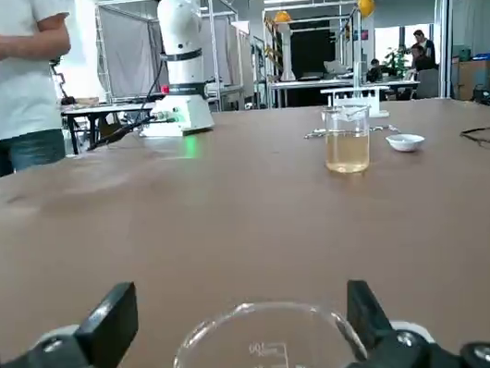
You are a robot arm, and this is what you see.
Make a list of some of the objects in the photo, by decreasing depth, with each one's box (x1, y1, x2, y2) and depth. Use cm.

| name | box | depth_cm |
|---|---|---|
| black cable | [87, 60, 165, 152] | 112.5 |
| small white bowl | [386, 134, 425, 153] | 66.0 |

